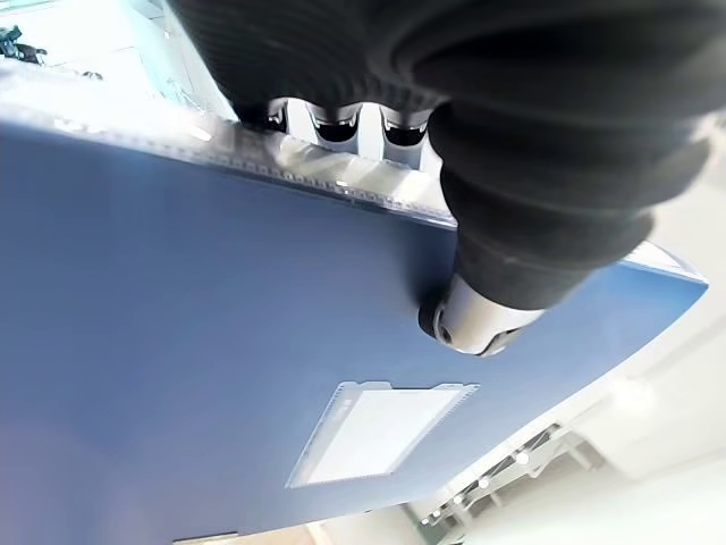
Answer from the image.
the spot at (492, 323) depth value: 0.096 m
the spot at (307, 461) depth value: 0.181 m
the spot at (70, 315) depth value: 0.089 m
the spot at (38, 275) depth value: 0.080 m
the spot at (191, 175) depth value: 0.075 m
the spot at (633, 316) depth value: 0.175 m
